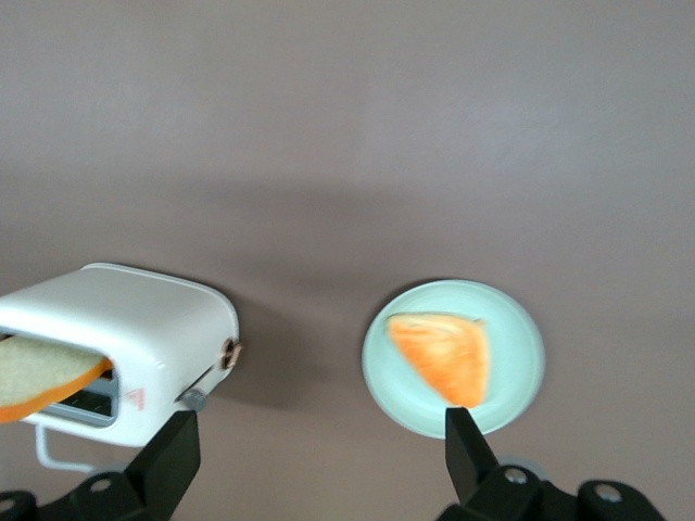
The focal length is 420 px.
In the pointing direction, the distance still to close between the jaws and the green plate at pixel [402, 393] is 34 cm.
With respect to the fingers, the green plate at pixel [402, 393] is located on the right.
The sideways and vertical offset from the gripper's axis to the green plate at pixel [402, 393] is 7 cm right and 16 cm down.
